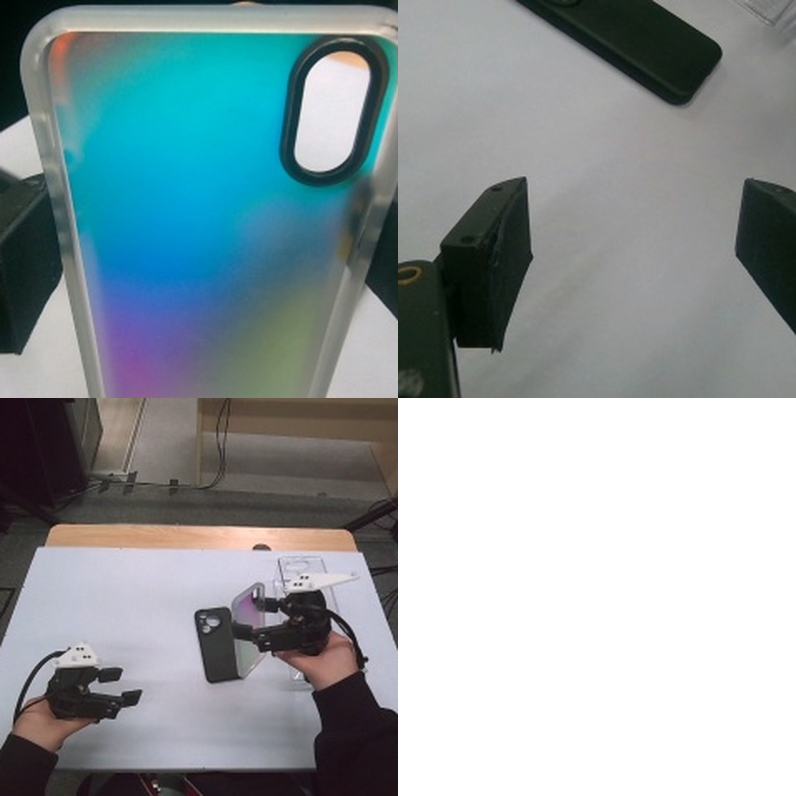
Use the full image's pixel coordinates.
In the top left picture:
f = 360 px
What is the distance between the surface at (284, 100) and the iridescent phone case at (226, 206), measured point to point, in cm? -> 2.6 cm
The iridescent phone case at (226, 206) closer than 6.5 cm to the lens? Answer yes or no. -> no
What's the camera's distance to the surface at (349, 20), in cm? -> 6.7 cm
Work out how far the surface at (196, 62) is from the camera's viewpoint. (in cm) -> 7.0 cm
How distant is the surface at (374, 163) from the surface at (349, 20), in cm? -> 3.0 cm
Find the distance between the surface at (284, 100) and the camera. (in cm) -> 7.3 cm
